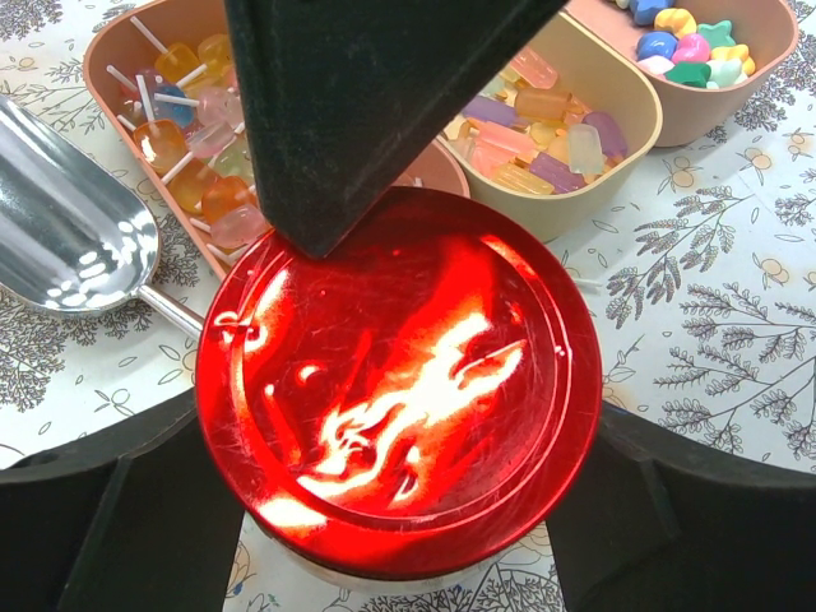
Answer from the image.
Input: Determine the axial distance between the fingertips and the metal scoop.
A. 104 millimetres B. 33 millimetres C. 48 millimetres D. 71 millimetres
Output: D
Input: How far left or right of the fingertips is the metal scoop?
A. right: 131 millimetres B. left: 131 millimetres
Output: B
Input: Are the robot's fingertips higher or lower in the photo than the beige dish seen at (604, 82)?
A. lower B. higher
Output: A
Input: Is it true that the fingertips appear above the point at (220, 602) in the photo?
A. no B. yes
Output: B
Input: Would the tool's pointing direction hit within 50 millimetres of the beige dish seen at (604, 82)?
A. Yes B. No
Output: B
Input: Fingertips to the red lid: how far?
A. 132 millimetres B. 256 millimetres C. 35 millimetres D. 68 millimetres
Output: D
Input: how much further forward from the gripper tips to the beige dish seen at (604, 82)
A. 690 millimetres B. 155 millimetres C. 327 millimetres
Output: B
